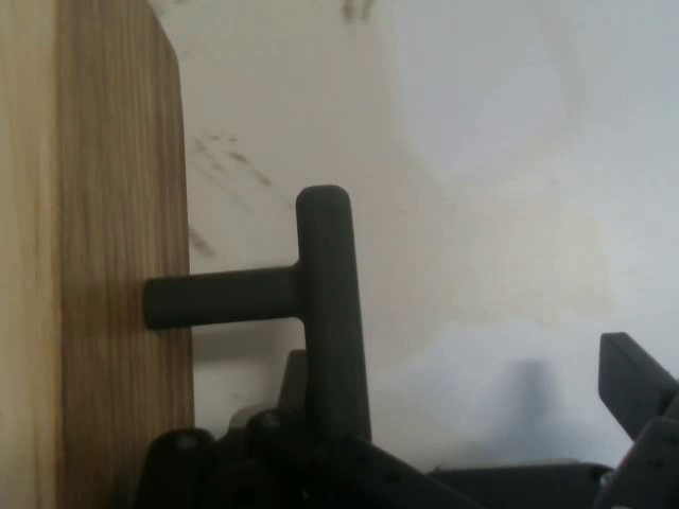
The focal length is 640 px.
camera depth of the point at 536,288: 23 centimeters
the point at 617,330 camera depth: 23 centimeters
the point at 382,90 distance from lens: 25 centimeters
viewer distance to the point at 553,129: 24 centimeters
range to the point at 474,374: 23 centimeters
